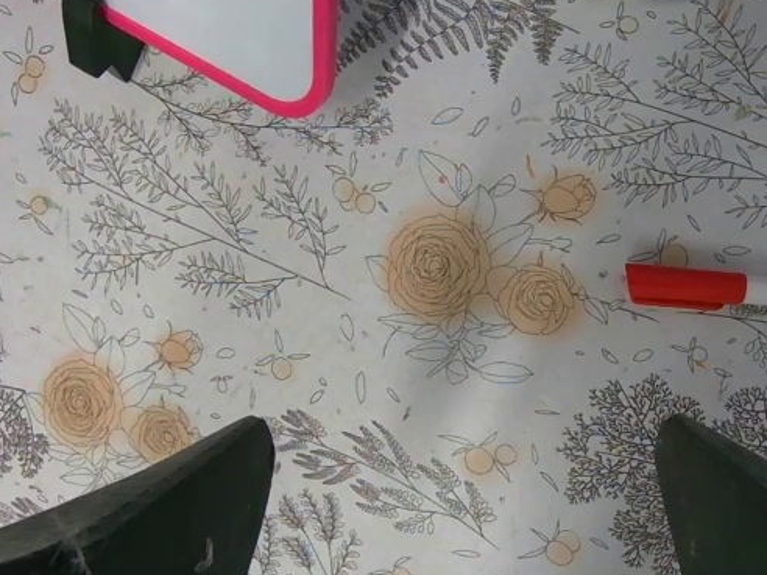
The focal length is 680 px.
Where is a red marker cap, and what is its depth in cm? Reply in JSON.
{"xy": [664, 285], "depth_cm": 23.7}
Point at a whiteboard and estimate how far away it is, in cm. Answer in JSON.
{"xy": [237, 19], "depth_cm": 21.7}
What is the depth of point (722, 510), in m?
0.112
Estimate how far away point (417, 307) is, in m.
0.265
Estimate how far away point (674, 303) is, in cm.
24.0
